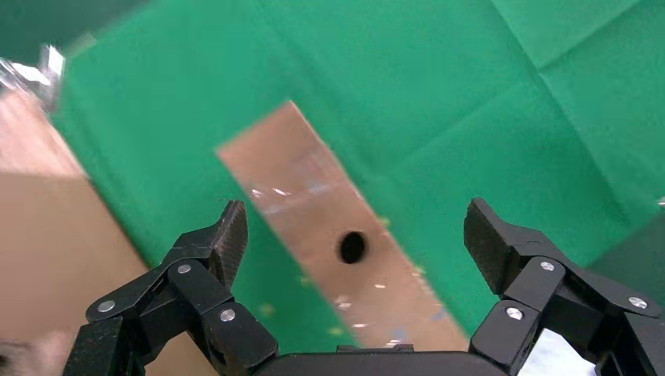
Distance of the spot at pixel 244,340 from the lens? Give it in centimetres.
7.9 cm

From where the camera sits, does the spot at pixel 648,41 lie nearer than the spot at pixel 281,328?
no

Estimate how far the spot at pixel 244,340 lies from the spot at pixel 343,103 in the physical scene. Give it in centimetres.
38.1 cm

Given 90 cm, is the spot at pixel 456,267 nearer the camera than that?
yes

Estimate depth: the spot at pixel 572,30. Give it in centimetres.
48.2 cm

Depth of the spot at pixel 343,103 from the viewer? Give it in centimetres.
43.0 cm

